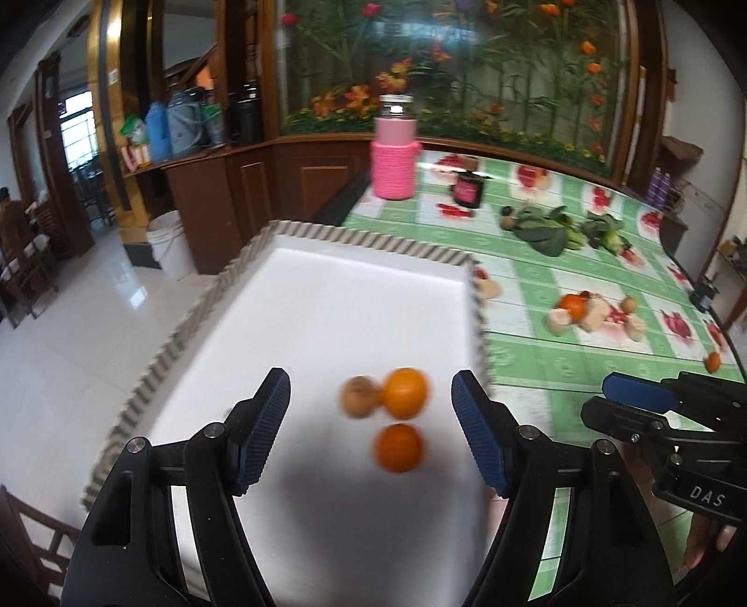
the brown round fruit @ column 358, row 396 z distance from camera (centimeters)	17.4
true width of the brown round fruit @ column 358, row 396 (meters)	0.026
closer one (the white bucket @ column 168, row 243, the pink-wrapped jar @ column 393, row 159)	pink-wrapped jar
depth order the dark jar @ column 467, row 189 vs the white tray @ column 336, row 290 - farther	dark jar
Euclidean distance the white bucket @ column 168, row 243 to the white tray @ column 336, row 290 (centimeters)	166.0
